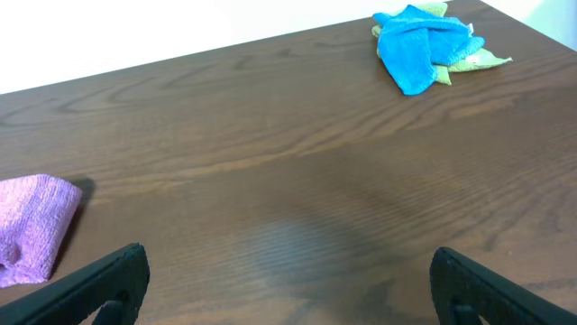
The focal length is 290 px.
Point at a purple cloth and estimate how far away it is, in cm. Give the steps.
Pixel: (39, 197)
Opposite edges: (41, 174), (41, 282)
Apparent size = 282 - 174 = 108 px
Physical size ~ 12.2 cm
Depth = focal length * physical size / apparent size = 290 * 12.2 / 108 = 32.8 cm
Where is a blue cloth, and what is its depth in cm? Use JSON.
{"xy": [424, 39], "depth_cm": 45.8}
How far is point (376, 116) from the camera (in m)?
0.43
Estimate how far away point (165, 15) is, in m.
0.57
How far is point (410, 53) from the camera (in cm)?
45.6
